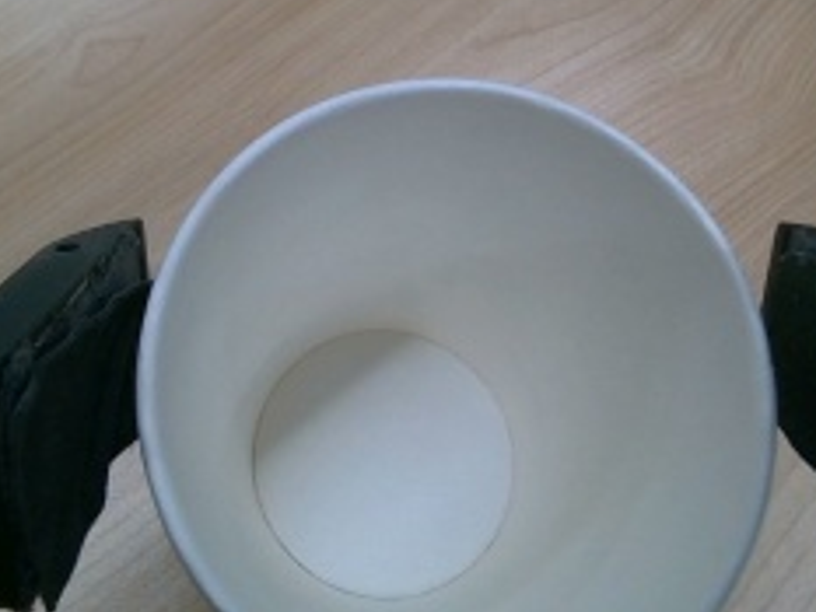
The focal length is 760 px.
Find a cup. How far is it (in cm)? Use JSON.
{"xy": [457, 403], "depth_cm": 15.8}
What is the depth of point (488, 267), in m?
0.115
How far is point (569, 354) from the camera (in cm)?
11.0
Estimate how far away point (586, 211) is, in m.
0.092
